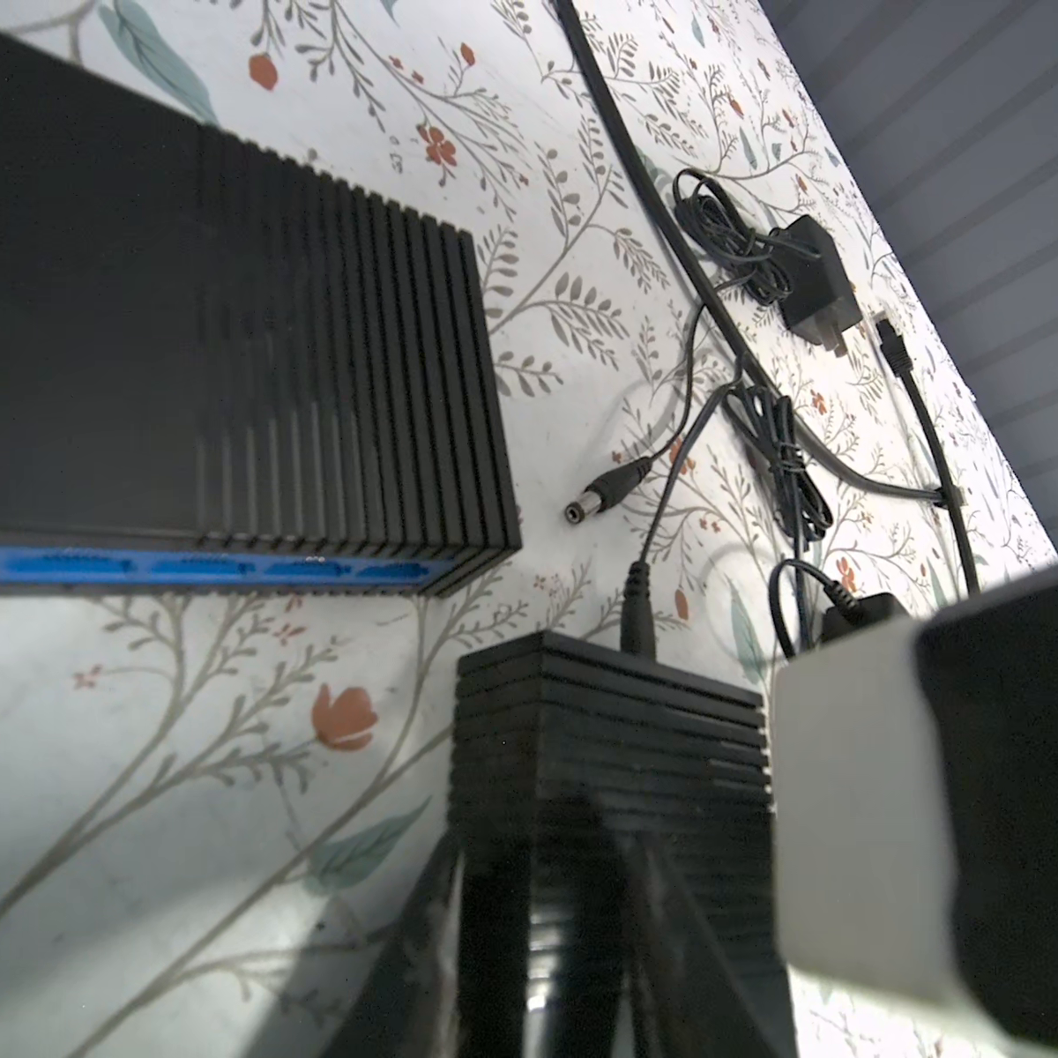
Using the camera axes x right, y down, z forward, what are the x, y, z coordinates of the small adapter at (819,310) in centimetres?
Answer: (13.4, -10.0, 29.2)
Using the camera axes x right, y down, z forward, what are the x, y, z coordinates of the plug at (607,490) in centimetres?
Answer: (1.6, -0.9, 15.9)
